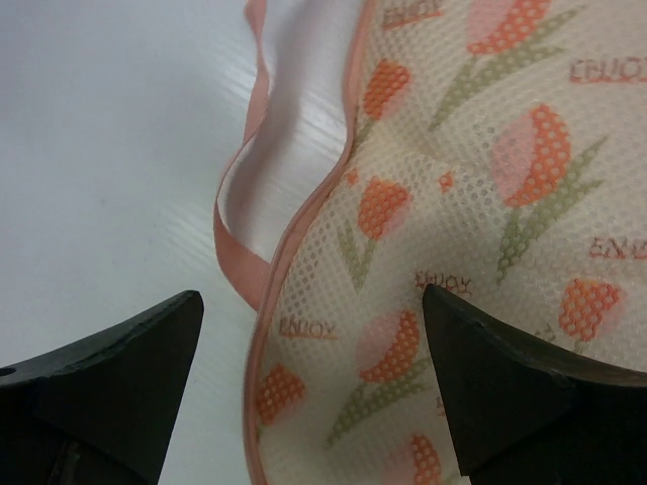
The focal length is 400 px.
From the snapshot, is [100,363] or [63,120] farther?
[63,120]

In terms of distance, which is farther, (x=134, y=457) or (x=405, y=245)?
(x=405, y=245)

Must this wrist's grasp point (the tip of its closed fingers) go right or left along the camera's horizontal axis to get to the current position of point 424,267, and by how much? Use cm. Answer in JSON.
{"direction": "right", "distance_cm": 4.0}

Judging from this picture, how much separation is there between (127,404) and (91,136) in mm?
151

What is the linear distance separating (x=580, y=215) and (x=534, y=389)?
0.257ft

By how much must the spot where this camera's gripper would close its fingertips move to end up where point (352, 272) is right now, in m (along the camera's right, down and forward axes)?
(0.015, -0.009, 0.001)

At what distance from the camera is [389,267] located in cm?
14.6

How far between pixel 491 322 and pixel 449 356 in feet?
0.071

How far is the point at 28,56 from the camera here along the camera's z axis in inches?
7.67

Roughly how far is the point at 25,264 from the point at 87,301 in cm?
4.0

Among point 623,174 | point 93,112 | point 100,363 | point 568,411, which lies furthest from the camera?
point 93,112

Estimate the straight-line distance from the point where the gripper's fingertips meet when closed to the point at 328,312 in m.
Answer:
0.009

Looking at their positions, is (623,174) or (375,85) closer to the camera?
(623,174)

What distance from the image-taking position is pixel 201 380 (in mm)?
197

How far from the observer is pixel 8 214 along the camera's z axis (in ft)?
0.674

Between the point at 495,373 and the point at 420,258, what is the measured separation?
6.0cm

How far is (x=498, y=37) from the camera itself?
0.134 meters

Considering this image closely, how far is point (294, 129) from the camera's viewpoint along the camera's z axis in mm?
171

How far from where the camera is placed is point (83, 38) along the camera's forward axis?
0.622 ft

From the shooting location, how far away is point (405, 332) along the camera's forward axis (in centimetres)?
14.3

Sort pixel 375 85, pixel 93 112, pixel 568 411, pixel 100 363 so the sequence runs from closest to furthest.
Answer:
pixel 568 411
pixel 100 363
pixel 375 85
pixel 93 112

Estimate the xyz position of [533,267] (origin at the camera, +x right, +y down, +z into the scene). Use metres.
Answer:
(0.068, 0.007, 0.131)

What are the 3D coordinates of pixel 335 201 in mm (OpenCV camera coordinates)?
(4, -17, 156)

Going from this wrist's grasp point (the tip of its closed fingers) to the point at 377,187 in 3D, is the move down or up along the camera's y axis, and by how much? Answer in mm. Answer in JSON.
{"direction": "up", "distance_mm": 41}

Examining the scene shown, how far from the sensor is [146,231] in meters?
0.194

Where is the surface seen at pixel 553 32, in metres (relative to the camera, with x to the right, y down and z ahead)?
(0.075, -0.070, 0.130)

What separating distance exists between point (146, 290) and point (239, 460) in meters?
0.096
